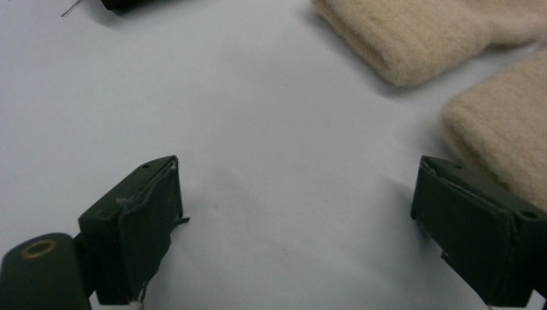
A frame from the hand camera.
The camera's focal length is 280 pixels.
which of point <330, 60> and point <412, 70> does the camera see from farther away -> point <330, 60>
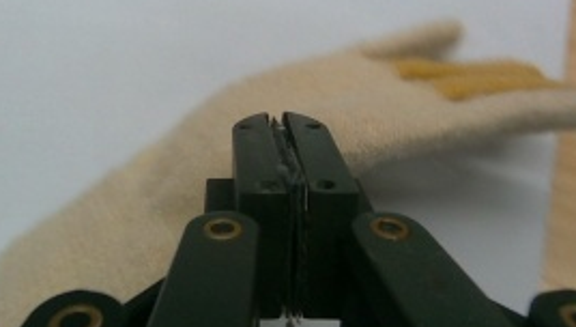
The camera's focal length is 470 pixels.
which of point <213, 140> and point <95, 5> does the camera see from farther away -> point <95, 5>
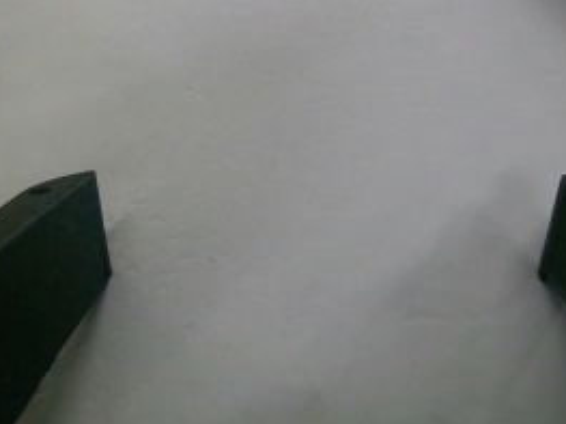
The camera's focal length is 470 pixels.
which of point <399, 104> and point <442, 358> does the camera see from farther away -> point <399, 104>
